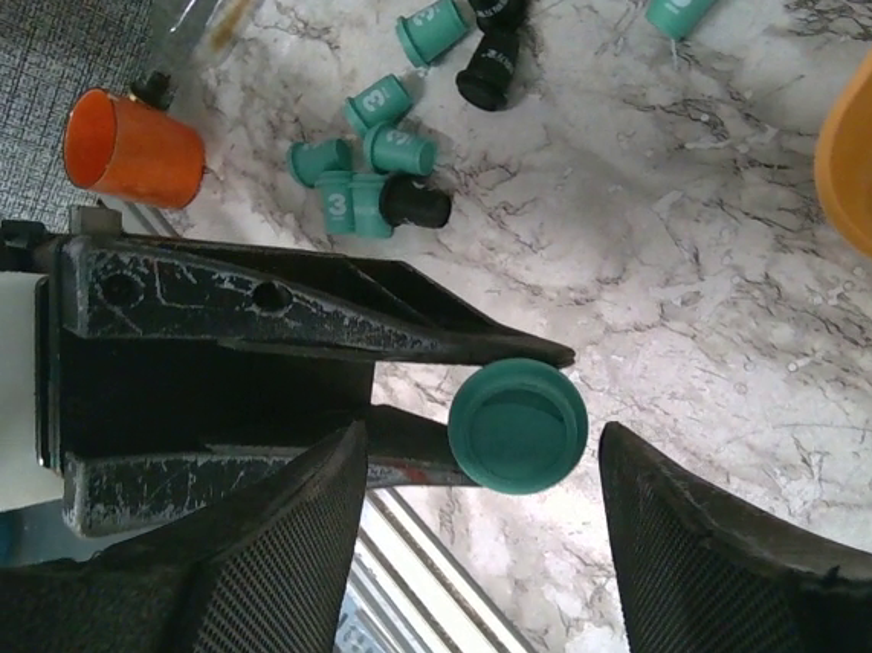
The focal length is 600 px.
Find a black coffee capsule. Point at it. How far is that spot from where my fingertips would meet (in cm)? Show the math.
Where the fingertips would meet: at (468, 442), depth ≈ 14.9 cm
Black coffee capsule: at (483, 83), depth ≈ 36.9 cm
Forward = object depth - fingertip depth = 36.9 - 14.9 = 22.0 cm
Right of the fingertips ≈ 0.0 cm
Down from the fingertips ≈ -19.5 cm
Straight-line distance = sqrt(forward^2 + right^2 + down^2) = sqrt(22.0^2 + 0.0^2 + (-19.5)^2) = 29.4 cm
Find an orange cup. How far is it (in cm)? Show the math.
Position in the image: (127, 151)
Edges: (122, 198), (145, 106)
Size in pixels = sqrt((145 - 122)^2 + (198 - 106)^2) = 95 px
True size ≈ 8.2 cm
Distance = focal length * true size / size in pixels = 600 * 8.2 / 95 = 51.8 cm
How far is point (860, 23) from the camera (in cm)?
29.4
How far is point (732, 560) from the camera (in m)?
0.07
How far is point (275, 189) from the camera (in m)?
0.51
